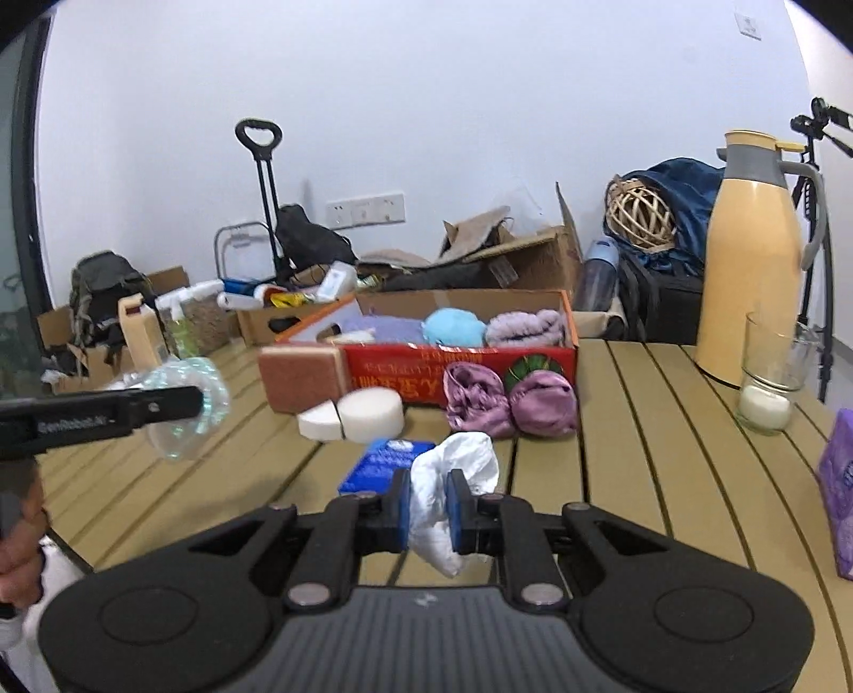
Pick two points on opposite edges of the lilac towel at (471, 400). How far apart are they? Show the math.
Actual size ≈ 5.1 cm
Opposite edges: (448, 403), (506, 397)
Size in pixels = √((506 − 448)² + (403 − 397)²) = 58 px
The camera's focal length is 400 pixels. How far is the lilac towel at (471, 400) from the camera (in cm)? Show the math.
Distance = focal length × actual size / size in pixels = 400 × 5.1 / 58 = 35.2 cm
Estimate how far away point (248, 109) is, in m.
1.015
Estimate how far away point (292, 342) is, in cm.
41.2
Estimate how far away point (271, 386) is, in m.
0.406
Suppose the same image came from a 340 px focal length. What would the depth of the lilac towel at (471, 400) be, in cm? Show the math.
Distance = focal length × actual size / size in pixels = 340 × 5.1 / 58 = 29.9 cm
